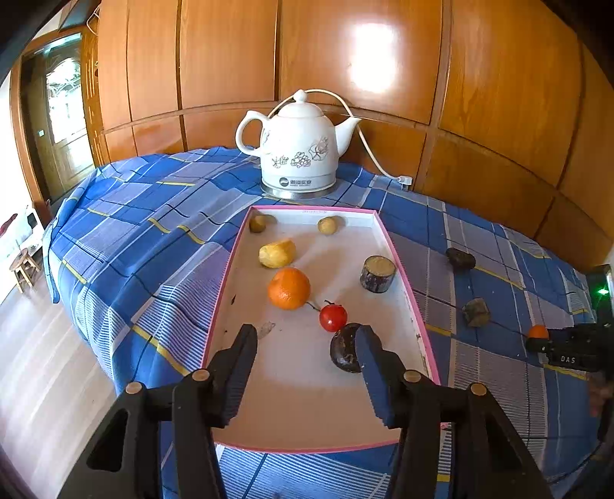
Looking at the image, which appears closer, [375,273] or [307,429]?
[307,429]

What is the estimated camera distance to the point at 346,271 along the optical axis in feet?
0.936

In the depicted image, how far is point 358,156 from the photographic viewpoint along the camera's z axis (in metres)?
0.529

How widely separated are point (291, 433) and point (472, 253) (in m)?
0.394

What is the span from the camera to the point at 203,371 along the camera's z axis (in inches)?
2.88

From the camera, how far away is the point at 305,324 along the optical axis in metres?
0.229

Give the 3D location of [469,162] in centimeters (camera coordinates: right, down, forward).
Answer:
(38.3, -24.6, 41.2)

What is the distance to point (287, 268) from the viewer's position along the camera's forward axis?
23.2cm

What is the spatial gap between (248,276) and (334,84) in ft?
1.580

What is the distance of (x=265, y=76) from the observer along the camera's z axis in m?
0.459

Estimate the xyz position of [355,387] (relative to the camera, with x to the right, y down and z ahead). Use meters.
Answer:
(0.044, 0.103, 0.183)

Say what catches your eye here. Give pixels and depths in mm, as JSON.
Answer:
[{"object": "cut cylinder", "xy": [377, 274], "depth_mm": 246}, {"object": "white kettle", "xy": [299, 153], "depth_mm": 367}, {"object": "tray", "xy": [382, 309], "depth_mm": 245}, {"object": "dark fruit", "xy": [343, 347], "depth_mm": 182}, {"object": "tomato", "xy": [333, 316], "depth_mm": 211}]

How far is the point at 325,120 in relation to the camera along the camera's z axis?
1.202ft

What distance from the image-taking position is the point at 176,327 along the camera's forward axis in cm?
20.4

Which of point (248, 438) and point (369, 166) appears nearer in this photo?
point (248, 438)

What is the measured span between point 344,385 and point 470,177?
1.773ft

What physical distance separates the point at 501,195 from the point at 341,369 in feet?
1.872

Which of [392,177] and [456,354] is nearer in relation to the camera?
[456,354]
